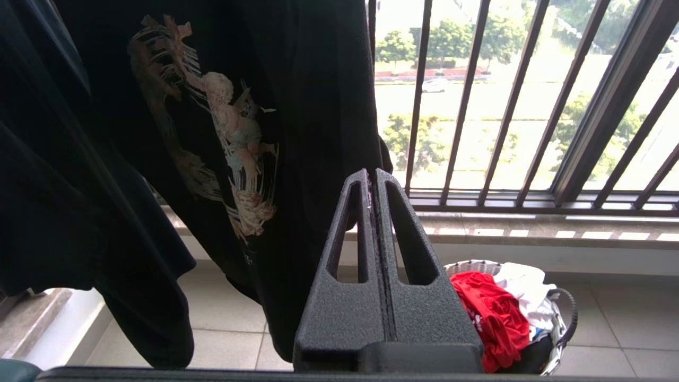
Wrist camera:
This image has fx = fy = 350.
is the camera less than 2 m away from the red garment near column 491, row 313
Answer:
yes
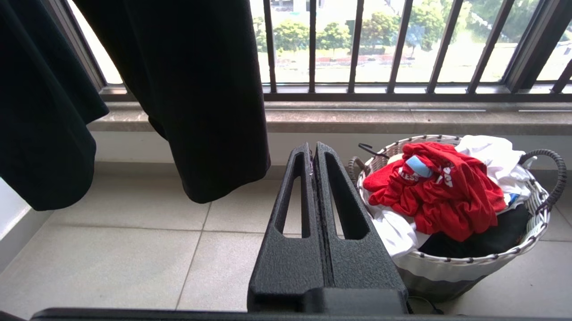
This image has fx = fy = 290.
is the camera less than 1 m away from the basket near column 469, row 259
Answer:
yes
